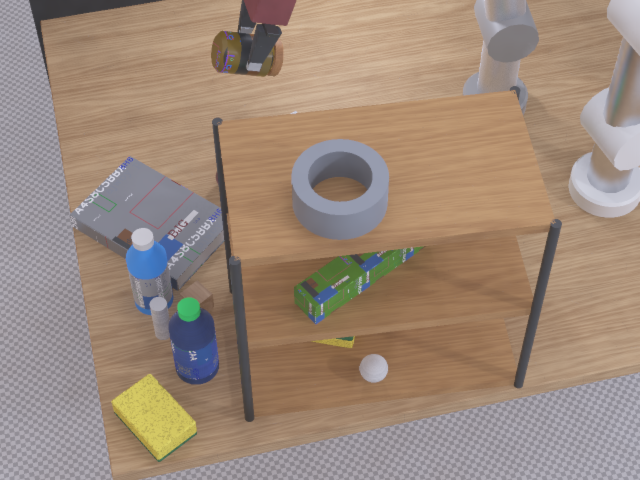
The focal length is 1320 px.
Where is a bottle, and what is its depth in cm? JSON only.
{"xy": [148, 270], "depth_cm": 185.1}
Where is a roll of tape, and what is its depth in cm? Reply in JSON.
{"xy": [340, 165], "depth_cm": 158.9}
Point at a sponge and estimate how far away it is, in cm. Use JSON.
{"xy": [154, 417], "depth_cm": 180.2}
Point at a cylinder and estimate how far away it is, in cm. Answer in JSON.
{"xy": [160, 317], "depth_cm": 186.6}
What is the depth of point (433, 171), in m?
1.611
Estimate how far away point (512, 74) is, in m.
2.088
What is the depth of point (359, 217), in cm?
152.2
